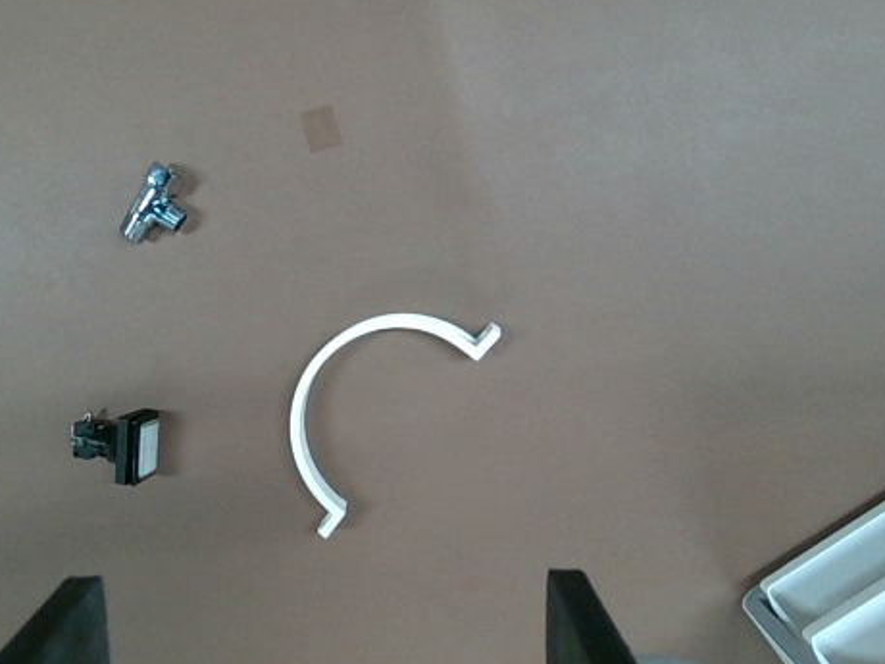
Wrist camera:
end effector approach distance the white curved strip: 36.1 cm.
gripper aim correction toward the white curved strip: Right by 7.6 cm, up by 0.3 cm.
